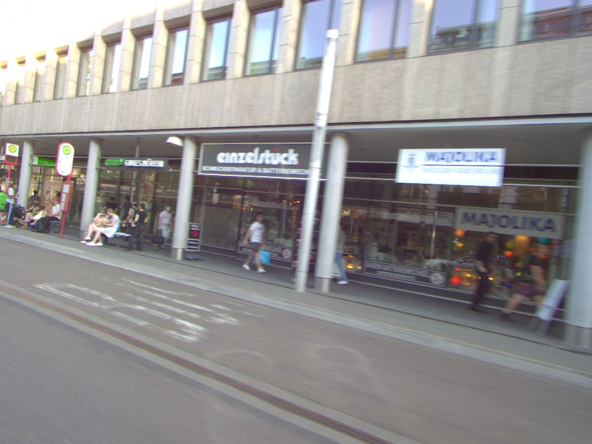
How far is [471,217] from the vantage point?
10474 mm

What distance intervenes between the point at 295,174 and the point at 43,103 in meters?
12.6

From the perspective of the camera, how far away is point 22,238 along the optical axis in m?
11.8

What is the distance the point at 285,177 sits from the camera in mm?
9806

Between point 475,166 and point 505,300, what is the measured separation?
4287mm

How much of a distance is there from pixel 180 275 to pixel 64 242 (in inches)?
249

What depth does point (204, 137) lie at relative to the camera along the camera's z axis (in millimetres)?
11550

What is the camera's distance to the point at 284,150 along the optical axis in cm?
988

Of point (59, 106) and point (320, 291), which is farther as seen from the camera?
point (59, 106)

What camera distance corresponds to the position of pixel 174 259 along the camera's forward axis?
11.3 metres

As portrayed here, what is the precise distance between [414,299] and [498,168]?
3916 mm

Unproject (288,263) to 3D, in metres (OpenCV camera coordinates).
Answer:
(-0.28, 1.47, 13.15)

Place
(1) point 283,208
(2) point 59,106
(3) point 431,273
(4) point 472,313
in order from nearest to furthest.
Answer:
(4) point 472,313, (3) point 431,273, (1) point 283,208, (2) point 59,106

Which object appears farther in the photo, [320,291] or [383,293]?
[383,293]

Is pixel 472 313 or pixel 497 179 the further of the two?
pixel 472 313

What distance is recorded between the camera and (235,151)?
10.7 m

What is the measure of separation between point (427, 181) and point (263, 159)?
14.5 feet

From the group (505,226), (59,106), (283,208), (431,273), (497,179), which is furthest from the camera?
(59,106)

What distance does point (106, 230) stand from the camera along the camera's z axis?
12.4 m

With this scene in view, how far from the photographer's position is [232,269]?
11.1m

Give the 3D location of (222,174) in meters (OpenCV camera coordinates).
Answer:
(-2.19, -1.37, 10.92)

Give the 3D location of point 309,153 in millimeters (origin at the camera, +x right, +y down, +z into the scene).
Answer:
(335, -1704, 9544)

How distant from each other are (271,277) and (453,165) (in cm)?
556
